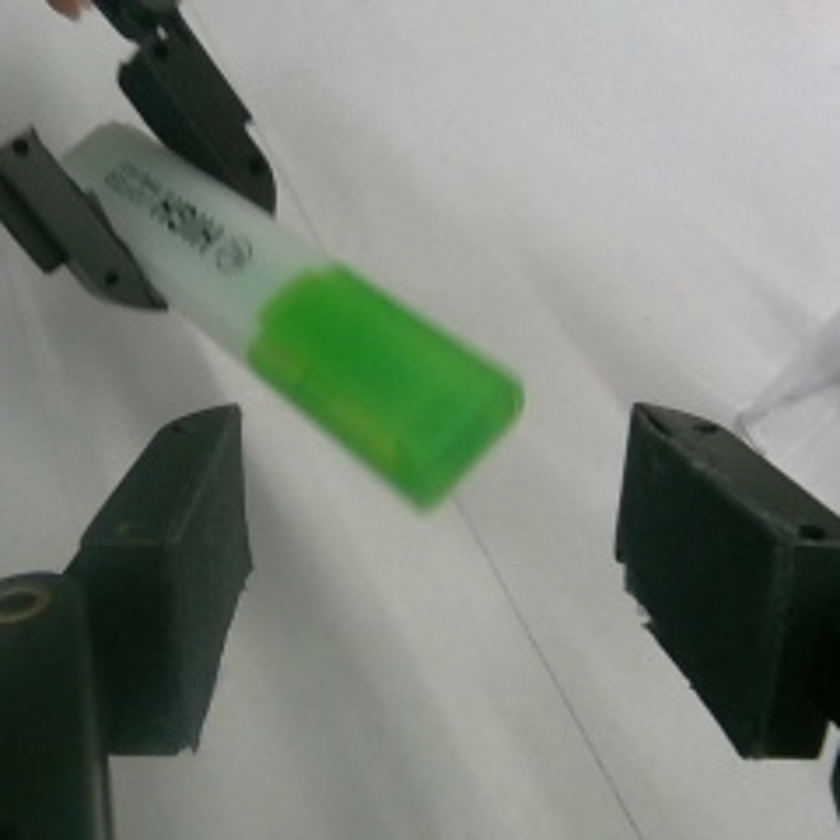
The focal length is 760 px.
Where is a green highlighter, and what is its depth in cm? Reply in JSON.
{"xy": [407, 393], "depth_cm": 11.7}
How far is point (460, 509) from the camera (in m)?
0.197
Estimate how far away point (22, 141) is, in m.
0.132
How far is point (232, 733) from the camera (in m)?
0.169
